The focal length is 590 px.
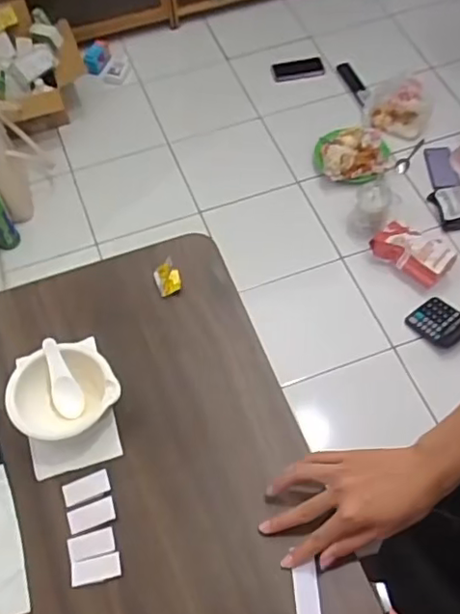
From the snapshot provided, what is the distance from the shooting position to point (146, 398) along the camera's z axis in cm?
59.5

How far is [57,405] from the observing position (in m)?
0.584

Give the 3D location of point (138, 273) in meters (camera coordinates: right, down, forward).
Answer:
(-0.103, -0.034, 0.689)

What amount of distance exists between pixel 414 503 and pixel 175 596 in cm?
22.4

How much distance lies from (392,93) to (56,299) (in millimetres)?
1624

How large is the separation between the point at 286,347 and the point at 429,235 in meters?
0.547

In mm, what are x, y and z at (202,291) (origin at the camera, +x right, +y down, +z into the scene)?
(-30, -13, 668)

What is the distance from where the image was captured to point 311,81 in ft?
6.885

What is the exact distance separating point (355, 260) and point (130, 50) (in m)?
1.120

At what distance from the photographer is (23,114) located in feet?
6.099

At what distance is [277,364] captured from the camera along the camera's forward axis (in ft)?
4.857

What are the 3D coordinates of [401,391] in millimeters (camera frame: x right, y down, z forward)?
(443, 224, 1488)

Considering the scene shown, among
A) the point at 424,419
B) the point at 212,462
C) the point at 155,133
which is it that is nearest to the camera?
the point at 212,462

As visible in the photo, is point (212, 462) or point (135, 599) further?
point (212, 462)

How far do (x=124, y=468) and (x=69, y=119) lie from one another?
163.7cm

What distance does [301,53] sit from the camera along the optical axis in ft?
7.386

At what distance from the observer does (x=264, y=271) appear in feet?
5.387

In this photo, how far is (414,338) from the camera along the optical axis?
1.494 meters

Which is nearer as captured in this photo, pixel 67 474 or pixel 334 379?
pixel 67 474

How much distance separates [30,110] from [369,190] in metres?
1.022

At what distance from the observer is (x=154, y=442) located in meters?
0.567

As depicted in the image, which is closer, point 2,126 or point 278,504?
point 278,504

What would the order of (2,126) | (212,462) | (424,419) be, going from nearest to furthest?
(212,462) → (424,419) → (2,126)
